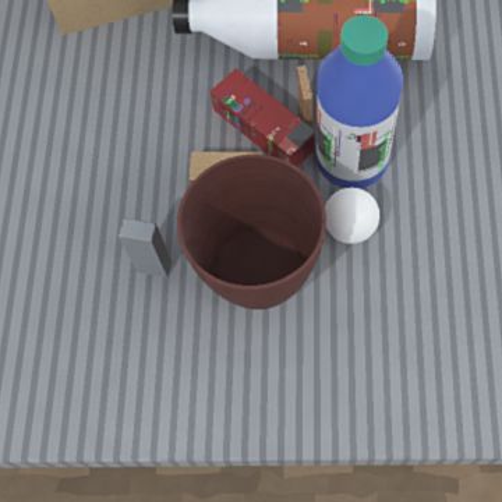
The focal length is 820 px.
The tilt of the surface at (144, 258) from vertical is 0°.
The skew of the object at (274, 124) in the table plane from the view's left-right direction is 44°.
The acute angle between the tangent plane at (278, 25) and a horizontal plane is 51°.
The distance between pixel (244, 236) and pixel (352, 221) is 8.8 cm.
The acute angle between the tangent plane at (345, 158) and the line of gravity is 0°.
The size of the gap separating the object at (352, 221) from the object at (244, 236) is 1.8 cm.
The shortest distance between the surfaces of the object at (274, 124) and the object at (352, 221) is 4.6 cm.
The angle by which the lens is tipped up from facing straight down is 23°.
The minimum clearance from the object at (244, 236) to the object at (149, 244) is 2.0 cm.
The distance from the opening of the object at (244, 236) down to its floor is 8.7 cm.
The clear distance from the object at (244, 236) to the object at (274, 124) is 4.5 cm.
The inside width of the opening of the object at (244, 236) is 9.5 cm.
